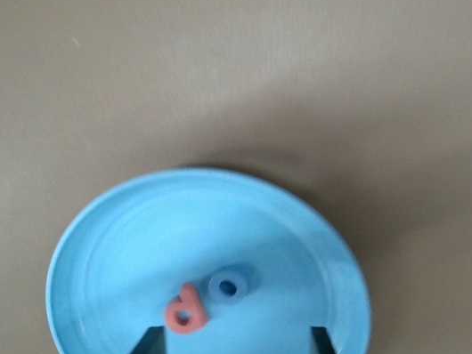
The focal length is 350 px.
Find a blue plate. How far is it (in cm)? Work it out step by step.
Position in the image: (164, 229)
Edge pixels: (46, 294), (367, 294)
Size in pixels = 367 - 46 = 321 px
Actual size: about 19.0 cm
Distance from the camera = focal length * actual size / size in pixels = 350 * 19.0 / 321 = 20.7 cm
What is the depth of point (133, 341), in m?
0.234
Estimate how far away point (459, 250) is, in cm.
21.0
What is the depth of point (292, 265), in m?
0.211
